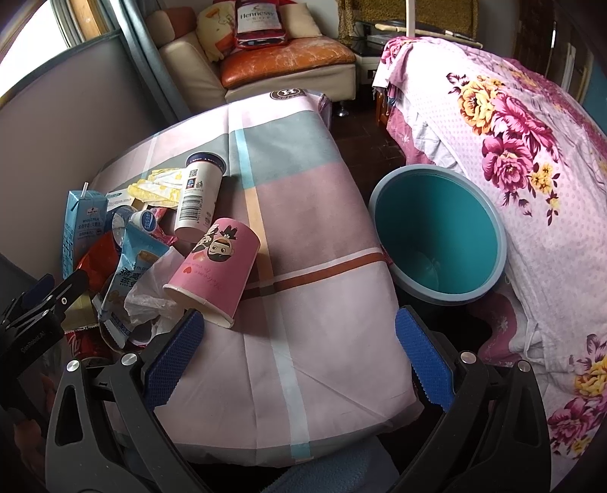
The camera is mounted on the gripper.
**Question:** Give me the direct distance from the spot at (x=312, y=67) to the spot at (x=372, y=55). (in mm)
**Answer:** 518 millimetres or so.

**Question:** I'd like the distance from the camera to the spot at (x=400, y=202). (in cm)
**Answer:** It's 39 centimetres away.

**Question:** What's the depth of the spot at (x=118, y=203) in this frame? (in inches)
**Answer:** Looks like 12 inches.

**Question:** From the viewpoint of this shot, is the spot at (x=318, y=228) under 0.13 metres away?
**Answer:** Nope.

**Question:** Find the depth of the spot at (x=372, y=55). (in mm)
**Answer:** Maybe 996 millimetres.

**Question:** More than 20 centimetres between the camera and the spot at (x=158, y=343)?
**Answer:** Nope.

